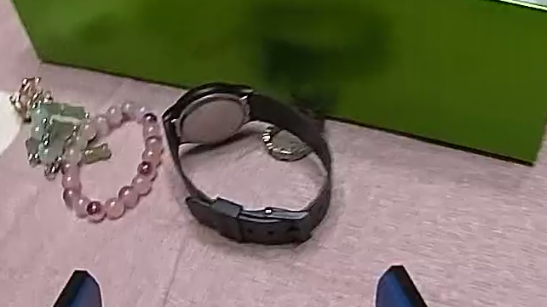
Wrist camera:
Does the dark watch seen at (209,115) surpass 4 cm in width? yes
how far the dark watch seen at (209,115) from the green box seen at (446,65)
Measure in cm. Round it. 10
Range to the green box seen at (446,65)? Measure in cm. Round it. 18
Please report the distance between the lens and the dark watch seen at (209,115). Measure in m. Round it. 0.21
